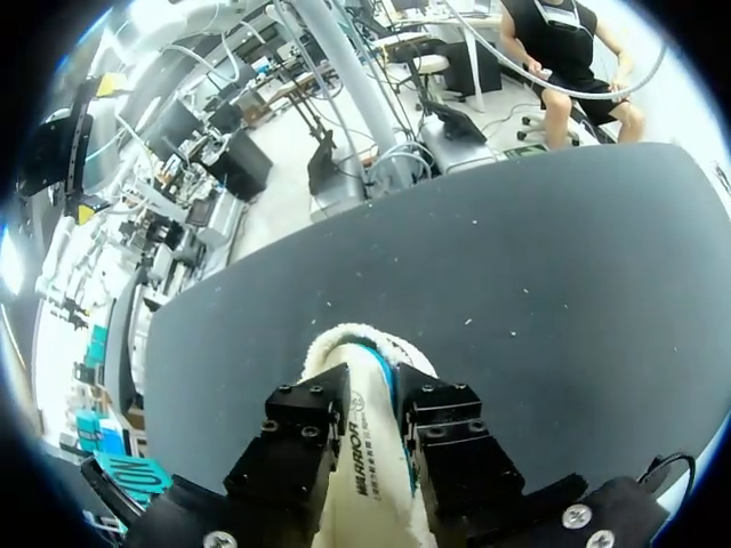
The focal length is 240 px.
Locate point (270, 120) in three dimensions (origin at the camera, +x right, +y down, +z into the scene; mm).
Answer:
(-1642, -2567, 2964)

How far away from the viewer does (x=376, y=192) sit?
914mm

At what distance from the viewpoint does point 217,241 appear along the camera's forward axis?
1570mm

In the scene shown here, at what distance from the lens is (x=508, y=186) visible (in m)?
0.173

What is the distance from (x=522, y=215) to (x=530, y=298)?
69 millimetres

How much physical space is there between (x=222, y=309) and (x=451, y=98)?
214.0 cm

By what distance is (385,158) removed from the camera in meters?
0.795

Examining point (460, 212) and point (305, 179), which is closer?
point (460, 212)

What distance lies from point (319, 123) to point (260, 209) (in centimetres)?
92.9

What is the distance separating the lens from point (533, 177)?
16.6cm

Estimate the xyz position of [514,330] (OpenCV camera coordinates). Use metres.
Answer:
(0.090, 0.031, 0.133)

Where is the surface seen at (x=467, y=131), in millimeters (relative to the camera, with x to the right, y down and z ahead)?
(363, -574, 746)

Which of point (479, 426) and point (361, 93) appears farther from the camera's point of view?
point (361, 93)

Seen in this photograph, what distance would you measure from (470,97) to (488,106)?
0.239m

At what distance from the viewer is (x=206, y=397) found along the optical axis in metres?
0.216

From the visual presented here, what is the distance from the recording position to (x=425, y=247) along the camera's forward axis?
183 mm

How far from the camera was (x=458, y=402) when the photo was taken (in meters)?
0.075

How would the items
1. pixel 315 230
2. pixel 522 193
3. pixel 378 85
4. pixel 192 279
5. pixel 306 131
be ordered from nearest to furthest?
1. pixel 522 193
2. pixel 315 230
3. pixel 378 85
4. pixel 192 279
5. pixel 306 131

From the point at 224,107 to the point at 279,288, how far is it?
4203 millimetres

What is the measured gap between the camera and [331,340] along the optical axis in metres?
0.127

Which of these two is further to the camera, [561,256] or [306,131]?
[306,131]

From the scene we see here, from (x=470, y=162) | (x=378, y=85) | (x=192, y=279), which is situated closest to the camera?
(x=378, y=85)

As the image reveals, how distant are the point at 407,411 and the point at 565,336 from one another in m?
0.117
